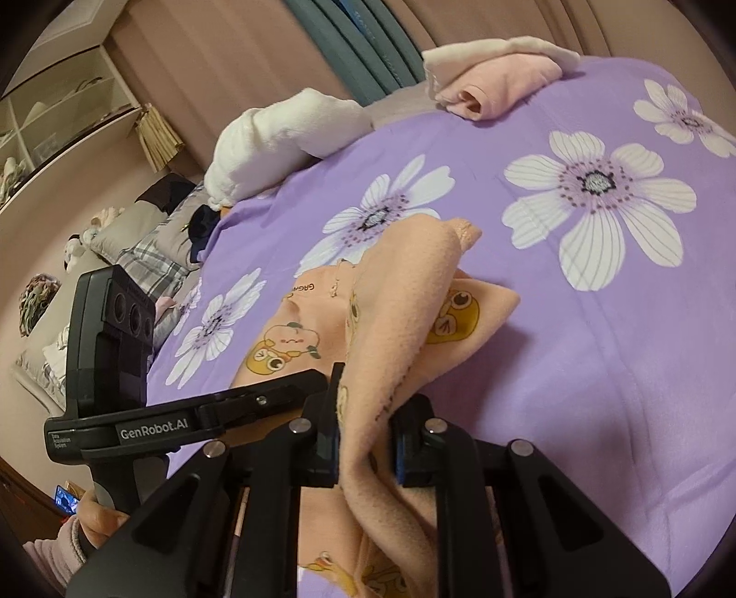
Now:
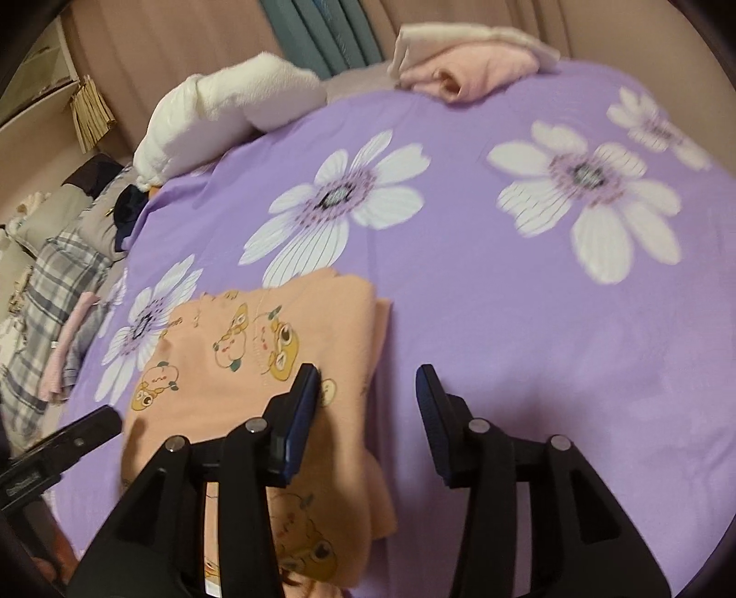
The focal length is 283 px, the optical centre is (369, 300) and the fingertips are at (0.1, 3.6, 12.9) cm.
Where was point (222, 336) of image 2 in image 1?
[282, 333]
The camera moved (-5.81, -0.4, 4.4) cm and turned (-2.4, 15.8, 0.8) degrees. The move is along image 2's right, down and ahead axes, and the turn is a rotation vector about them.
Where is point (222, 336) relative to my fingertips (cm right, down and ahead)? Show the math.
In image 1: (282, 333)
Lens distortion: too large to triangulate
Estimated depth ≈ 19.2 cm
Right of the camera ≈ -11.1 cm
Down from the camera ≈ 2.7 cm
Offset = (right, down, depth) - fingertips = (-11.1, 2.7, 19.2) - (0.1, 3.6, 12.9) = (-11.2, -0.9, 6.3) cm
Between the fingers? no
